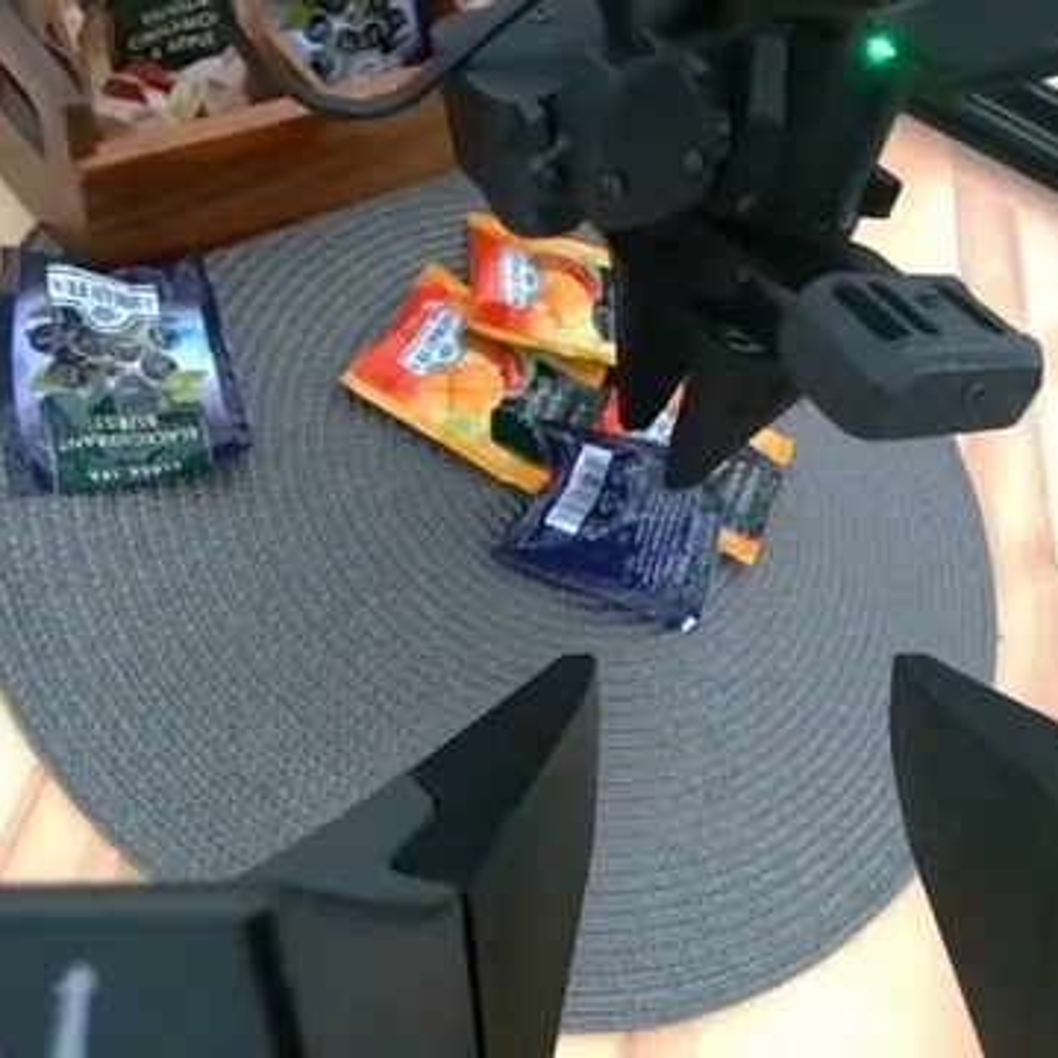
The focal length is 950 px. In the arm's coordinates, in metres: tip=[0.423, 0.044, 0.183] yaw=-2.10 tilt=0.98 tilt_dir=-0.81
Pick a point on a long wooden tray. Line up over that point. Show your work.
Long wooden tray: at (160, 121)
Going straight down, the gripper lands at: (438, 955)
Gap right in the image ≈ -0.120 m
Gap up in the image ≈ 0.203 m
Image right, in the arm's axes = (cos(yaw), sin(yaw)) = (cos(-2.10), sin(-2.10)) = (-0.505, -0.863)
Image up, in the arm's axes = (-sin(yaw), cos(yaw)) = (0.863, -0.505)
Move = gap right × image right + gap up × image up = -0.120 × (-0.505, -0.863) + 0.203 × (0.863, -0.505) = (0.236, 0.001) m
Goal = tip + move = (0.423, 0.044) + (0.236, 0.001) = (0.659, 0.045) m
Length of the move = √(0.236² + 0.001²) = 0.236 m
Lined up to begin with (within 0.02 m)? 0.236 ≥ 0.02, so no
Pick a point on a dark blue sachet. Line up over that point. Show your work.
Dark blue sachet: at (612, 530)
Going straight down, the gripper lands at: (438, 955)
Gap right in the image ≈ 0.037 m
Gap up in the image ≈ 0.132 m
Image right, in the arm's axes = (cos(yaw), sin(yaw)) = (cos(-2.10), sin(-2.10)) = (-0.505, -0.863)
Image up, in the arm's axes = (-sin(yaw), cos(yaw)) = (0.863, -0.505)
Move = gap right × image right + gap up × image up = 0.037 × (-0.505, -0.863) + 0.132 × (0.863, -0.505) = (0.095, -0.099) m
Goal = tip + move = (0.423, 0.044) + (0.095, -0.099) = (0.518, -0.055) m
Length of the move = √(0.095² + (-0.099)²) = 0.137 m
Lined up to begin with (within 0.02 m)? 0.137 ≥ 0.02, so no
